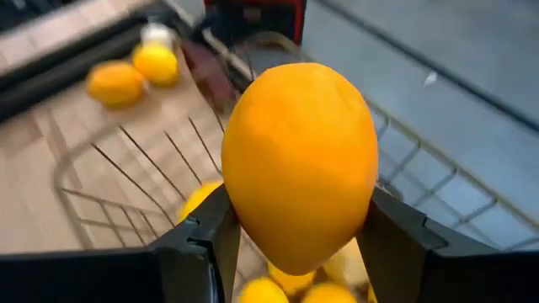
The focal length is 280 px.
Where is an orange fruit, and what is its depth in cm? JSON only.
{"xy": [300, 164], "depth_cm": 7.7}
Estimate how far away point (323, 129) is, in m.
0.078
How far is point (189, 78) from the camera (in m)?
0.404
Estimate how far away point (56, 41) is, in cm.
46.5
